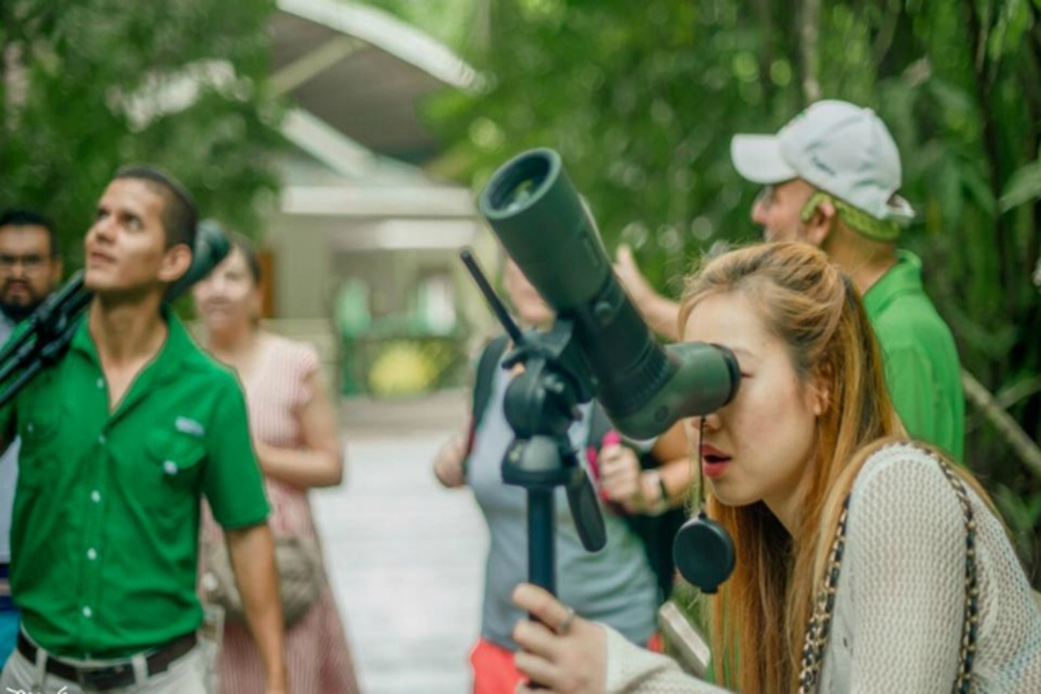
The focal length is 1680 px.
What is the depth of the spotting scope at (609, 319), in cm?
151.4
